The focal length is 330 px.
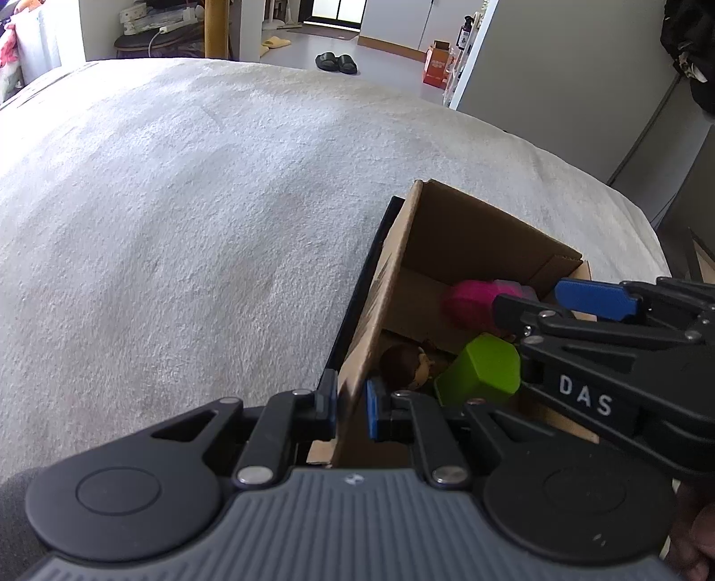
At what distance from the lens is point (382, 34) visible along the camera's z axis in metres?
1.904

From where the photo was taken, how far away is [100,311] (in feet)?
0.735

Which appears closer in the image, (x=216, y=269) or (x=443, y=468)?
(x=443, y=468)

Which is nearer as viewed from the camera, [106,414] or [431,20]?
[106,414]

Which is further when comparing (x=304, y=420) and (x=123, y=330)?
(x=123, y=330)

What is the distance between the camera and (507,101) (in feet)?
3.872

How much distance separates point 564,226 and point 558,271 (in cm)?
25.2

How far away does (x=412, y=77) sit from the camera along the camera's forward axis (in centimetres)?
174.6

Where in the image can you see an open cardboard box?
(414, 233)

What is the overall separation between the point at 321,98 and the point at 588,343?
1.785 ft

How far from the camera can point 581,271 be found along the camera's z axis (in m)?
0.209

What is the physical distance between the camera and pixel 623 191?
1.167 meters

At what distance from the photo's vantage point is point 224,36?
69.4 cm

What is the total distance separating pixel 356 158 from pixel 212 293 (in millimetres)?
253

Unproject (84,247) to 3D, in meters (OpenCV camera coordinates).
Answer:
(-0.270, -0.052, 0.253)

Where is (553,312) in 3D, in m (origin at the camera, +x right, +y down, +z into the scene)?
(0.079, 0.005, 0.113)

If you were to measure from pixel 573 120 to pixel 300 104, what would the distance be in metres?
1.380

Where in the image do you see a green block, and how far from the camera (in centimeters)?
(483, 371), 19.1 centimeters

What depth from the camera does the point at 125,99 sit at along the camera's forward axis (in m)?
0.429

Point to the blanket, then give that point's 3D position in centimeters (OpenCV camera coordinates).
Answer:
(179, 224), at (-16.5, -7.2, 28.4)
